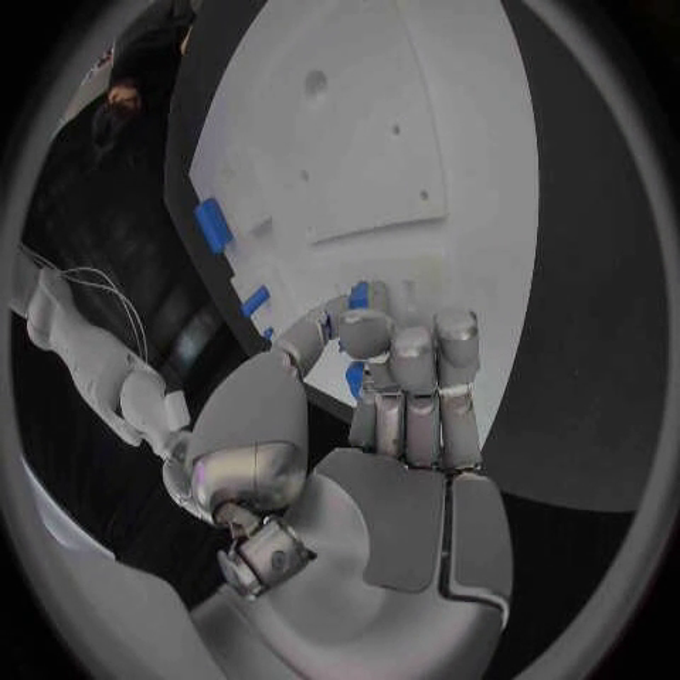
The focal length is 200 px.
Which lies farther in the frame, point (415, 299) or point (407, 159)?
point (415, 299)

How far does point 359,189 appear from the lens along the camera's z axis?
0.101 metres

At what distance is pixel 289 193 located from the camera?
5.33 inches

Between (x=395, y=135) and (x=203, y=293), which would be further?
(x=203, y=293)

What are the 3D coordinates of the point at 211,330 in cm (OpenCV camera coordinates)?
(-50.9, -2.1, 64.3)

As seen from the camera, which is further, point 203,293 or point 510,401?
point 203,293

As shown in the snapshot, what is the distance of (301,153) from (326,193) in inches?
1.17

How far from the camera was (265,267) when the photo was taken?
214 mm

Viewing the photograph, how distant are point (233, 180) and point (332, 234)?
0.360ft

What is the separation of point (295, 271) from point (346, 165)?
0.111 metres

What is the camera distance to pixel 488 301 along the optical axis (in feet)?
0.318

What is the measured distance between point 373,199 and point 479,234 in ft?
0.200

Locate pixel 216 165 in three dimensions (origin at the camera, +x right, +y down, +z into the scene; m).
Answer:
(-0.149, -0.161, 0.162)

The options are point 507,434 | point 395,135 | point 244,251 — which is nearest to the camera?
point 395,135

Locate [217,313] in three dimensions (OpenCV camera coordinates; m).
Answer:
(-0.477, -0.072, 0.637)

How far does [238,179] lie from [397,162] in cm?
14.0

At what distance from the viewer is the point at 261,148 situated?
0.121 metres

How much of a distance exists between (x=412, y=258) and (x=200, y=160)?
0.909 feet

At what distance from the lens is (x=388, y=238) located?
4.52 inches

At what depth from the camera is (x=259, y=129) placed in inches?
4.38

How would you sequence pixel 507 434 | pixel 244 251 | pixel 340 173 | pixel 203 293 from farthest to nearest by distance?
pixel 203 293 → pixel 244 251 → pixel 507 434 → pixel 340 173

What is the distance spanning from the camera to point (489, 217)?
0.073 m

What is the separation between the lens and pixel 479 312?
0.344 feet
